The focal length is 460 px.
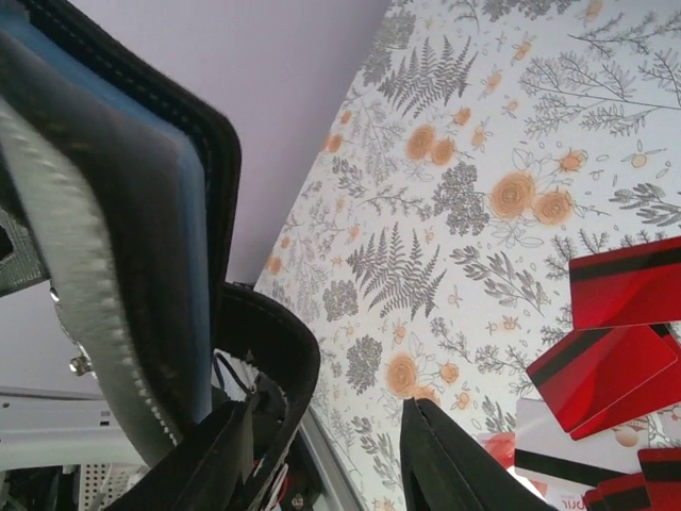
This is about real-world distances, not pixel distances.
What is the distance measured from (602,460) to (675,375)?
7.0 cm

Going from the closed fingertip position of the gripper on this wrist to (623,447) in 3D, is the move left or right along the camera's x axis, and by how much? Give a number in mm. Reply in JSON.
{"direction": "right", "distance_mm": 177}

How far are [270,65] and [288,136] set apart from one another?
10.8cm

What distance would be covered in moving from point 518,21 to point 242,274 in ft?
1.833

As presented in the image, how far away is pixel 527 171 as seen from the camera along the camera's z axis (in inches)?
15.49

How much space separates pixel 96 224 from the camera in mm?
64

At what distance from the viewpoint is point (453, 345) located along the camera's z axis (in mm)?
406

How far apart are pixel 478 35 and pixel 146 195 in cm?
50.3

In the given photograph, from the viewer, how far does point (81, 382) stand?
2.521 feet

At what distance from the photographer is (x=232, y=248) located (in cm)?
77.0

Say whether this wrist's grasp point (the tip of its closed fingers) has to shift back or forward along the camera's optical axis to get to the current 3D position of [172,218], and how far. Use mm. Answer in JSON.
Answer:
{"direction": "back", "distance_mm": 27}

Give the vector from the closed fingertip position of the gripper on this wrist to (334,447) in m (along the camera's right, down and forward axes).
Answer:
(-0.005, 0.175, 0.400)

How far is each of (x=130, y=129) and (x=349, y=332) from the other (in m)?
0.475

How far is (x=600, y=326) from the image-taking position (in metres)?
0.313

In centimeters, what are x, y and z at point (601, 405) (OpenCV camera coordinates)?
(16.9, 9.7, 29.9)

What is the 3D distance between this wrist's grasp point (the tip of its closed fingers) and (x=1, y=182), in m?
0.102

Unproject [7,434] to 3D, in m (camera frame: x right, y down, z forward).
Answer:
(-0.295, 0.159, 0.388)

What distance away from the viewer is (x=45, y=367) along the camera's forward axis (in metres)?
0.729

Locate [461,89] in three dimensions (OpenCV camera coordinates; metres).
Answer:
(0.126, -0.173, 0.482)

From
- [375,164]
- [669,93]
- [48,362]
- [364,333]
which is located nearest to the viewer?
[669,93]

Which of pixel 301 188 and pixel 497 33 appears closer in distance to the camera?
pixel 497 33

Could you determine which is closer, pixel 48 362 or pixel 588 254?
pixel 588 254

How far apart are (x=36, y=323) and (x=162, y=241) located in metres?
0.768

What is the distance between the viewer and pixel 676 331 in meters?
0.282

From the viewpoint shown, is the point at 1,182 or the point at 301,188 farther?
the point at 301,188

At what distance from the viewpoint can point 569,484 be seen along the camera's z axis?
30.4 cm

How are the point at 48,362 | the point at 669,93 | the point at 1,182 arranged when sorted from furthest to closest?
the point at 48,362 > the point at 669,93 > the point at 1,182
